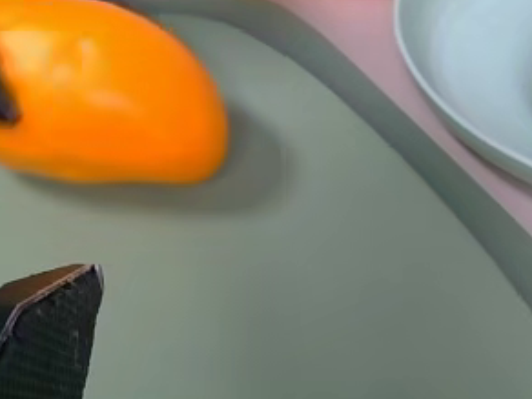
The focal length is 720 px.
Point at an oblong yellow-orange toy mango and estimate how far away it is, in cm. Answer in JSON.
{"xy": [117, 102], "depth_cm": 23.1}
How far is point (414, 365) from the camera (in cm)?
21.7
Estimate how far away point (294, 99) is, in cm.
29.1
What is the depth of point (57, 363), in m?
0.084
